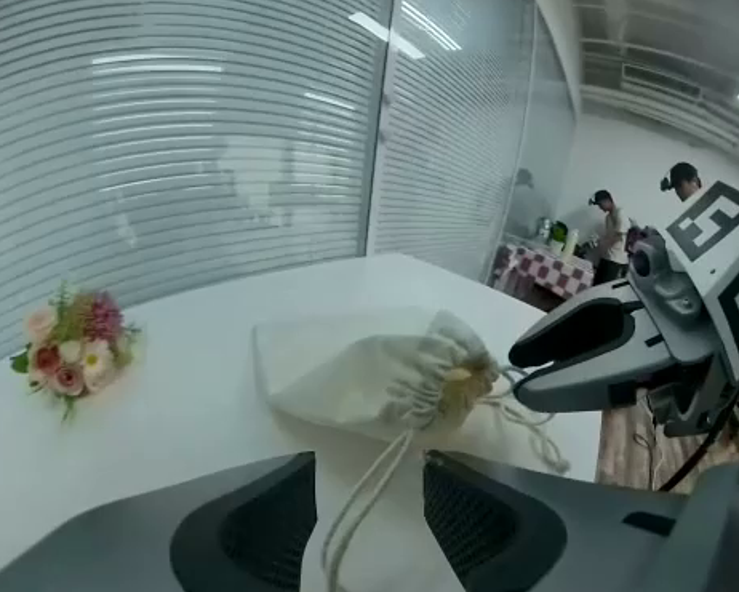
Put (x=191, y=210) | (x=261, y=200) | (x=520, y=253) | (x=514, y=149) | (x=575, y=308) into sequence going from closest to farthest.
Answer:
1. (x=575, y=308)
2. (x=191, y=210)
3. (x=261, y=200)
4. (x=514, y=149)
5. (x=520, y=253)

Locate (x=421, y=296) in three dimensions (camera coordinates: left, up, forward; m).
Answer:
(-0.101, 0.000, 0.461)

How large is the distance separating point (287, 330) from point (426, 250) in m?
0.73

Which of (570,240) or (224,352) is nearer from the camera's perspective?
(224,352)

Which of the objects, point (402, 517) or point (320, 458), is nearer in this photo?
point (402, 517)

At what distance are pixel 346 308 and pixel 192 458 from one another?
28.8 cm

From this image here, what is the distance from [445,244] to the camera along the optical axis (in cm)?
100.7

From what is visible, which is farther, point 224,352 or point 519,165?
point 519,165

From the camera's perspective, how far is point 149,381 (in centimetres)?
19.2

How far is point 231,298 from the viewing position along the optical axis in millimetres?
375

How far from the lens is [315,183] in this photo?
0.53 m

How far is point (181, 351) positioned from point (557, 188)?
3.40 metres

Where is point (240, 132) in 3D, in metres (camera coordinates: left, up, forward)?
(0.232, 0.307, 0.378)

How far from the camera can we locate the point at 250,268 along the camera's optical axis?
0.48m

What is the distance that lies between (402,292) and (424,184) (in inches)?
19.15

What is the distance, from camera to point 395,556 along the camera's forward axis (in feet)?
0.31

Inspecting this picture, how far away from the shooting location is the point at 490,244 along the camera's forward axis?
1388 millimetres

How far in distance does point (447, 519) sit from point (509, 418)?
0.19 metres

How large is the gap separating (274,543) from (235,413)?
16.0 cm

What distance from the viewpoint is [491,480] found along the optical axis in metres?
0.05

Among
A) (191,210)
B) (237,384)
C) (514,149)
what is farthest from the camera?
(514,149)

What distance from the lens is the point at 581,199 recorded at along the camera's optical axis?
8.060 ft

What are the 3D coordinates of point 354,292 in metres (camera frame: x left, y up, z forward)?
(0.028, 0.008, 0.446)
